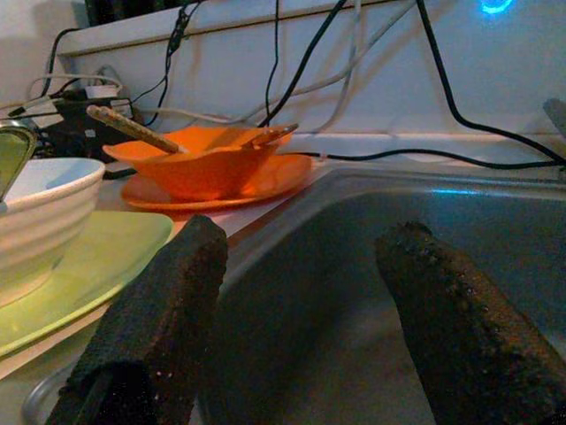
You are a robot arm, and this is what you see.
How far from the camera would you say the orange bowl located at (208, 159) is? 30 centimetres
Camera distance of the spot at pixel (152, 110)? 62 centimetres
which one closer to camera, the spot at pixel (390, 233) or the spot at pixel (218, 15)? the spot at pixel (390, 233)
